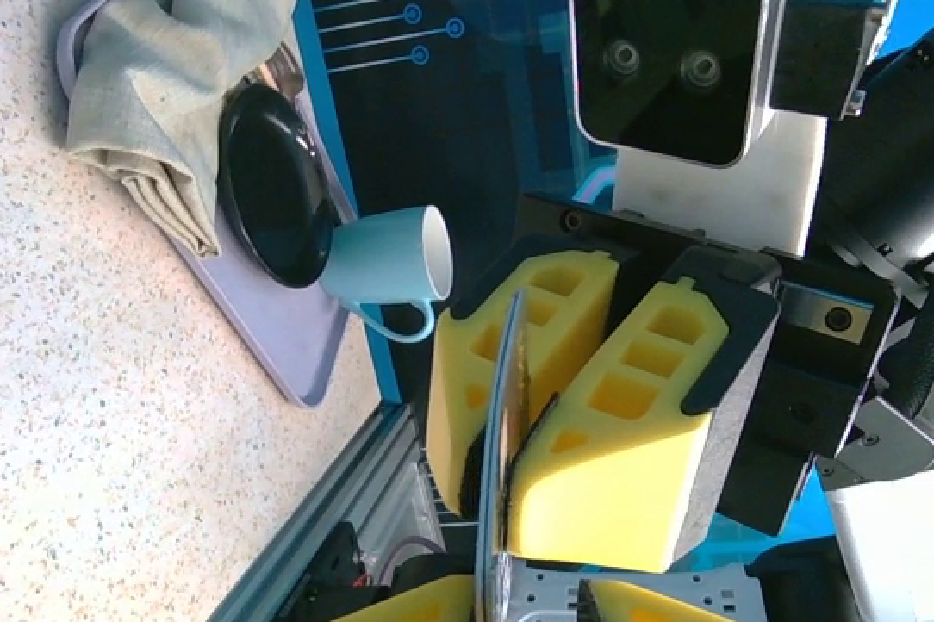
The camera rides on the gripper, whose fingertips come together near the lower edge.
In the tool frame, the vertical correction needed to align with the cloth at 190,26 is 73 mm up.
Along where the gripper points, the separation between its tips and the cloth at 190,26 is 347 mm.
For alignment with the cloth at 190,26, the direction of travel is left.
